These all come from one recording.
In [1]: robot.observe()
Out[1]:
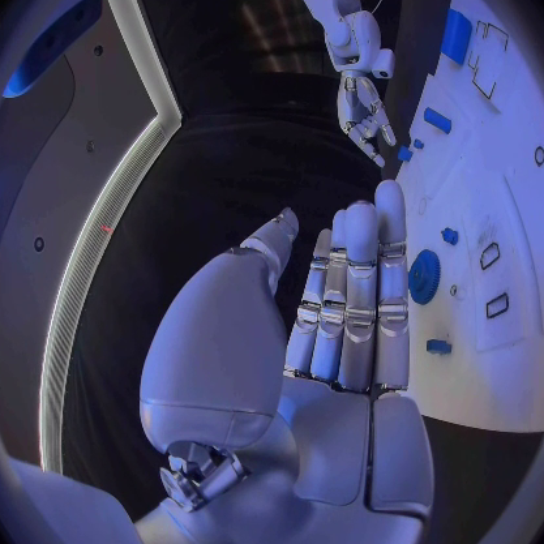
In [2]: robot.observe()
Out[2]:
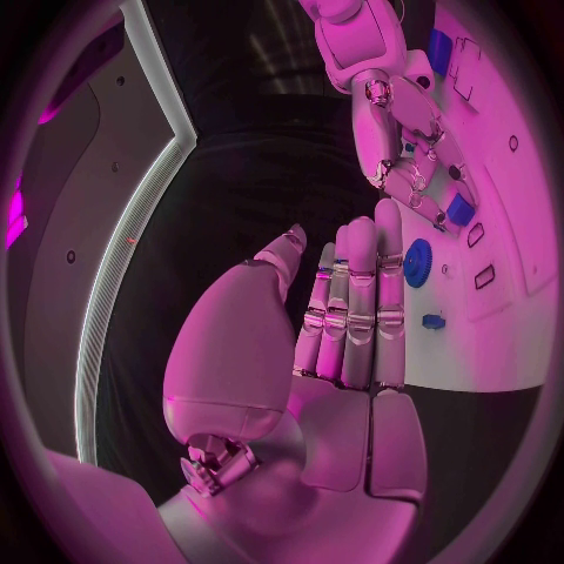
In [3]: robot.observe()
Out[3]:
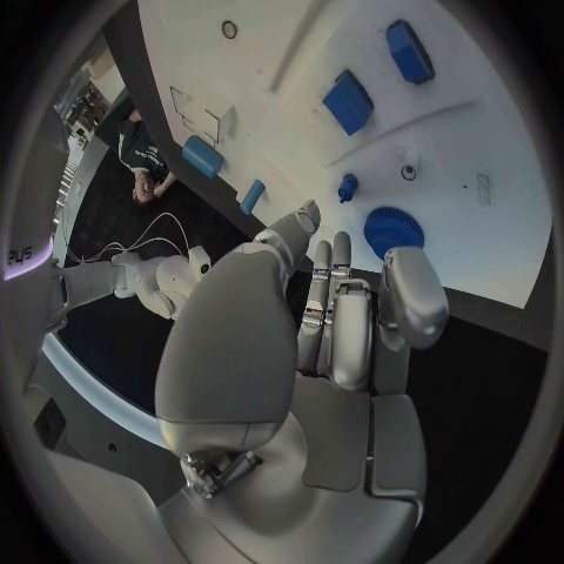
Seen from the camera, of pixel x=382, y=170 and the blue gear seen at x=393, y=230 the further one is the blue gear seen at x=393, y=230.
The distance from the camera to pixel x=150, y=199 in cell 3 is 88.1 cm.
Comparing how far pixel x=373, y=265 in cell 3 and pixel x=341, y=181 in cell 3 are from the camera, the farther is pixel x=373, y=265 in cell 3.
